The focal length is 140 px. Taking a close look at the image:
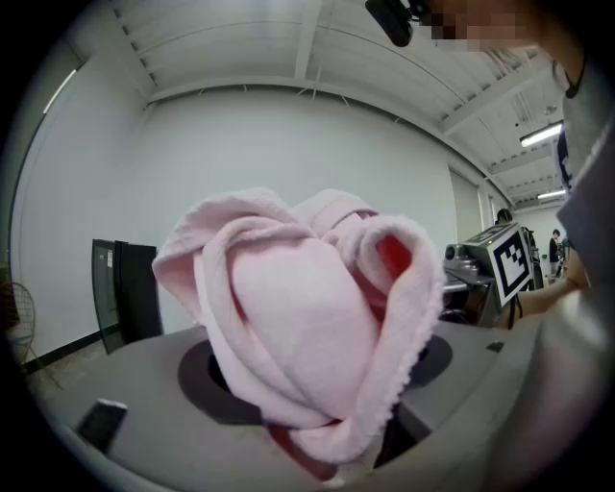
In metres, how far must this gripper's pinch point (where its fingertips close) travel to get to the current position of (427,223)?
1.628

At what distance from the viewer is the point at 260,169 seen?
96.6 cm

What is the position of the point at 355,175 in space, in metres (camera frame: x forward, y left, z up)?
(1.107, -0.362, 0.580)

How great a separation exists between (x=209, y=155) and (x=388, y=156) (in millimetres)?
1594

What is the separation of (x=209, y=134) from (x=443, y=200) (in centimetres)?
248.8

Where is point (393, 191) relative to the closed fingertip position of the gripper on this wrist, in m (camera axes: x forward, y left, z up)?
(1.060, -0.737, 0.540)

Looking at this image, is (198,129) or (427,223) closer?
(198,129)

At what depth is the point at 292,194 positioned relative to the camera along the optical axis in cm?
99.7

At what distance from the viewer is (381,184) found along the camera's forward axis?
115.1 centimetres

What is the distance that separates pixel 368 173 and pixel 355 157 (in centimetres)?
18.6

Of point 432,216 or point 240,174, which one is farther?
point 432,216

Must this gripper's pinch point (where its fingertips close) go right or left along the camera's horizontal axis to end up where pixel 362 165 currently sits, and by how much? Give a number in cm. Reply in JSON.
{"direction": "right", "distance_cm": 43.8}

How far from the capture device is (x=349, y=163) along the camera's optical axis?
1.104 m

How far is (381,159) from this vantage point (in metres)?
1.174

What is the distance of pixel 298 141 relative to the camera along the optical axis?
103.3 centimetres

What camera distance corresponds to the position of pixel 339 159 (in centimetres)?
109.0

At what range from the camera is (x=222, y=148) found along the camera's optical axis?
90.4 centimetres

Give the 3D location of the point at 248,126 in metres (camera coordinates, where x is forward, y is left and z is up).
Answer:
(0.955, 0.526, 0.996)

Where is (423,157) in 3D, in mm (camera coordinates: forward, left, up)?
(1307, -1327, 1047)

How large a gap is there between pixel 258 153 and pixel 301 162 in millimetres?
344

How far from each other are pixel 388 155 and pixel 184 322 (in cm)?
226.4

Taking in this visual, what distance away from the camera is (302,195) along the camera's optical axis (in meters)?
1.010

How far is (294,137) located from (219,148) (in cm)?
60.8
